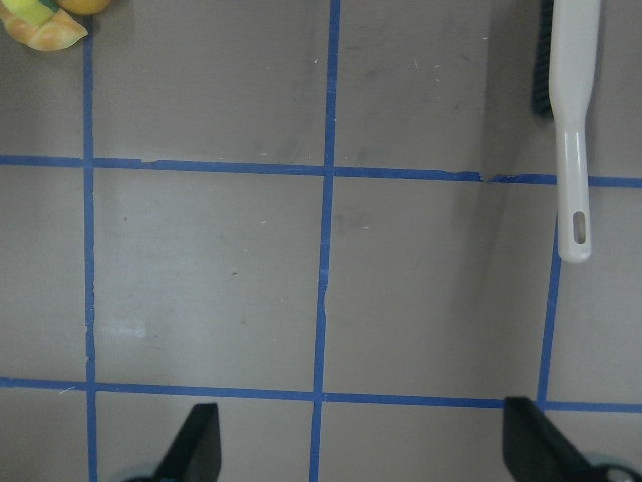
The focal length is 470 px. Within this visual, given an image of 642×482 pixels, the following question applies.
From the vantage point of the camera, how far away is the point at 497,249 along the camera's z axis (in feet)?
1.566

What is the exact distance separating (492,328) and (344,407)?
177mm

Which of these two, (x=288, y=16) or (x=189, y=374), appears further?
(x=189, y=374)

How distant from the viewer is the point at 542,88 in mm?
456

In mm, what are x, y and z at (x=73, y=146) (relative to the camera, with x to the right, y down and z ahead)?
(-252, -98, 471)

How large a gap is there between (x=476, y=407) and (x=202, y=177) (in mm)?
377

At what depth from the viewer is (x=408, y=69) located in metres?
0.457

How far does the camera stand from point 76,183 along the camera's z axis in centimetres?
47.5

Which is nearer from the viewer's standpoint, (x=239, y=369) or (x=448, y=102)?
(x=448, y=102)

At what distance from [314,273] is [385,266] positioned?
0.243 ft

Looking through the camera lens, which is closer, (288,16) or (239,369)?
(288,16)

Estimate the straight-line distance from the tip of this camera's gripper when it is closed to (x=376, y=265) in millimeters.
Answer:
325

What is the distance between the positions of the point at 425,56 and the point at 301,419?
396mm

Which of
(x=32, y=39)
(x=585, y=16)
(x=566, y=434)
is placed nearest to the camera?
(x=585, y=16)

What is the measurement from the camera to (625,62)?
0.452 meters

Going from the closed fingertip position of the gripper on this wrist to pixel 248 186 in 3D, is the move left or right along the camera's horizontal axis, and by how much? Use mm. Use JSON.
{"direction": "left", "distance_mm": 87}

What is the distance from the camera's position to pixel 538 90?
17.96 inches

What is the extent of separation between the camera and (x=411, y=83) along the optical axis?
458 millimetres

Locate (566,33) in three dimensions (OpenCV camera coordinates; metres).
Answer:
(0.209, -0.179, 0.398)

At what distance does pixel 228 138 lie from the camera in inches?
18.40

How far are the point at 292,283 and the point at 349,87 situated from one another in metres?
0.205

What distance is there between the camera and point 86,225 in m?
0.481

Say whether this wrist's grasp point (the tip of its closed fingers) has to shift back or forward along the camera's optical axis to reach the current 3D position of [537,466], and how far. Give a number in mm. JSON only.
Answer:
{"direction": "back", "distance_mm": 38}

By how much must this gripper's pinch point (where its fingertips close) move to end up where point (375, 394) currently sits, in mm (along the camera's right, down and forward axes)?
(45, 105, 339)

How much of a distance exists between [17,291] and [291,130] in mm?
336

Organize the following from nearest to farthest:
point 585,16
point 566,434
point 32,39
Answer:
point 585,16
point 32,39
point 566,434

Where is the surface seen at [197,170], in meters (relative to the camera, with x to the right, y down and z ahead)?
(-0.127, -0.073, 0.472)
